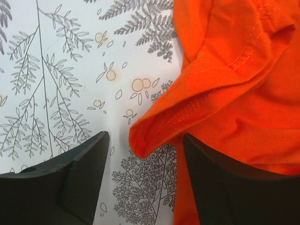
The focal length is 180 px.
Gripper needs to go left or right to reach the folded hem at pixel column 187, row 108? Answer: right
